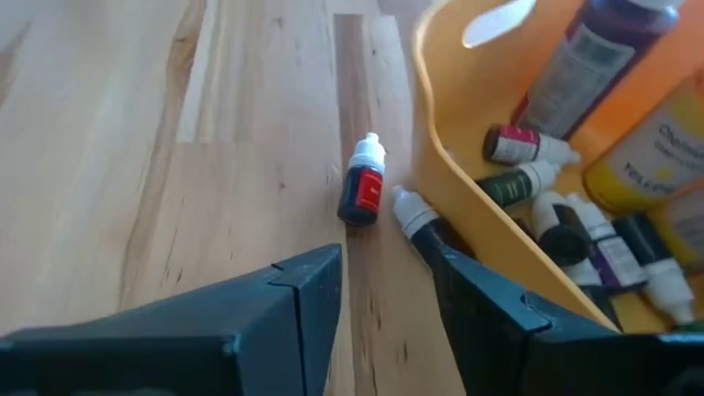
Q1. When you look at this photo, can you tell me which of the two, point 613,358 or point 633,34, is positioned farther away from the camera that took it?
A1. point 633,34

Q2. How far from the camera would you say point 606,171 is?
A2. 169 millimeters

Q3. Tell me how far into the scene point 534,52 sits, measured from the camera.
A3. 193 millimeters

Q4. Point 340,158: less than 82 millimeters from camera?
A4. no

